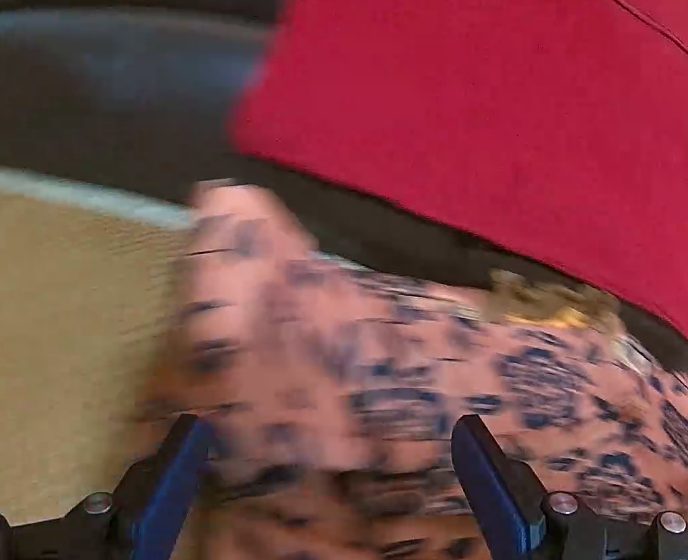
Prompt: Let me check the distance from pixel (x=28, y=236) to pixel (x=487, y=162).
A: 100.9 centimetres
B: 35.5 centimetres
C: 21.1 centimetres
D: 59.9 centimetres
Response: B

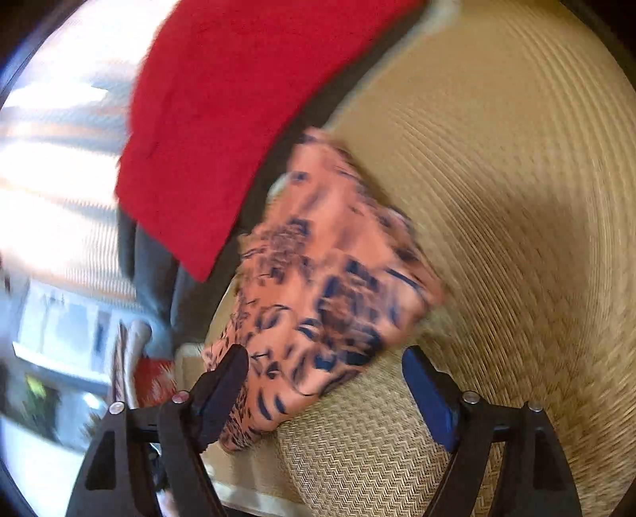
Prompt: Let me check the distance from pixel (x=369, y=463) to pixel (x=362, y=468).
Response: 0.8 centimetres

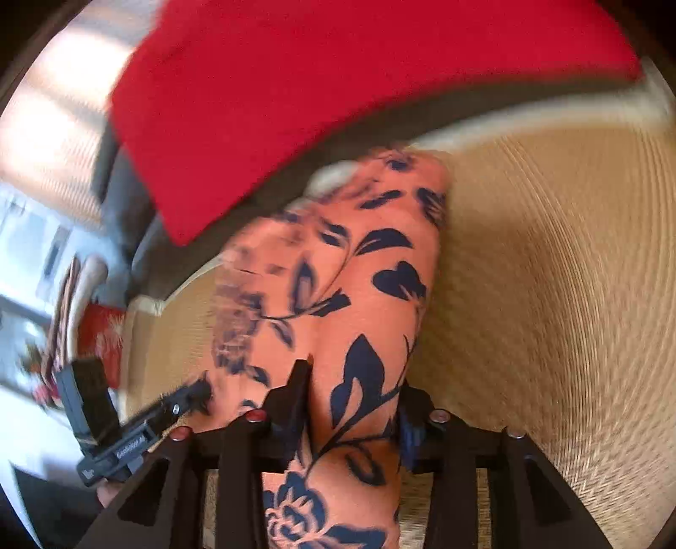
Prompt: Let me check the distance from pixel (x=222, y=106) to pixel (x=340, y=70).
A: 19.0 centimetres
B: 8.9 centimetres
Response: A

